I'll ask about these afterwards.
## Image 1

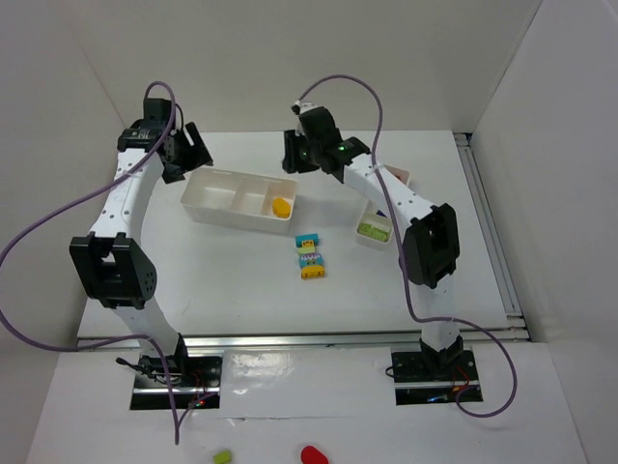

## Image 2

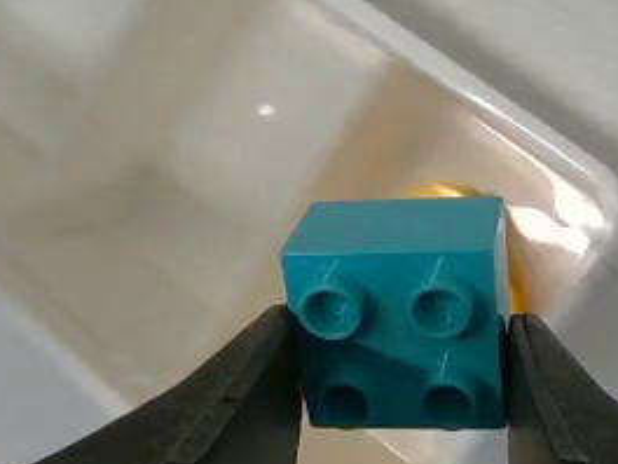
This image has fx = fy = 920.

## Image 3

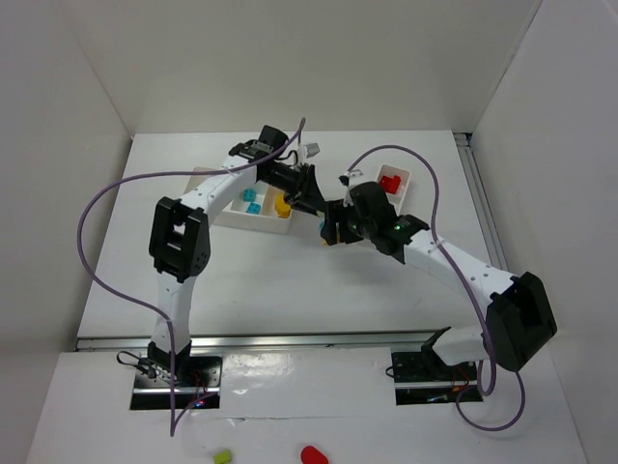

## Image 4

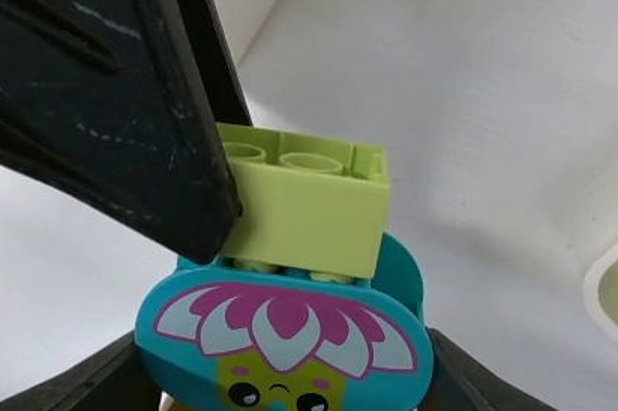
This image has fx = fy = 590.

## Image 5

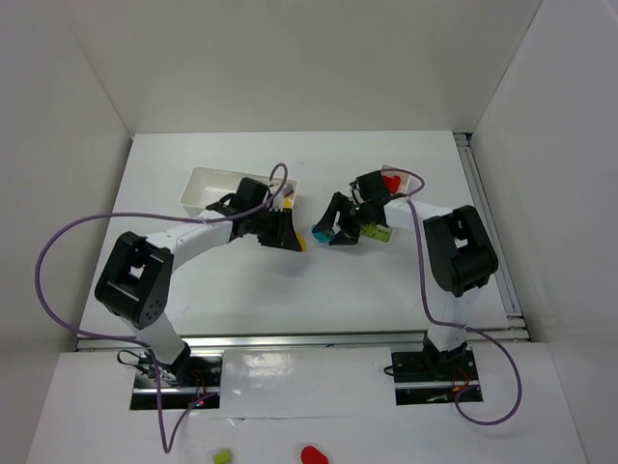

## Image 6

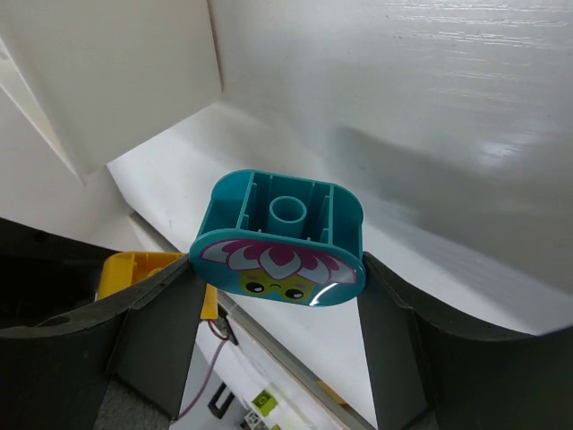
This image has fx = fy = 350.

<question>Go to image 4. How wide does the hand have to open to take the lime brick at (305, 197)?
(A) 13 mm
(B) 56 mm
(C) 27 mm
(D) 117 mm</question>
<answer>C</answer>
